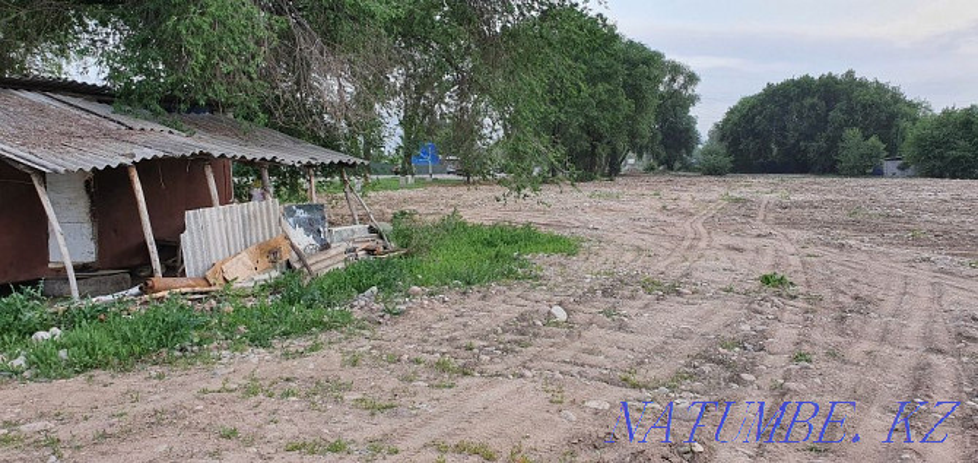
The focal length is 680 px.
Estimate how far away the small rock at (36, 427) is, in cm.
415.6
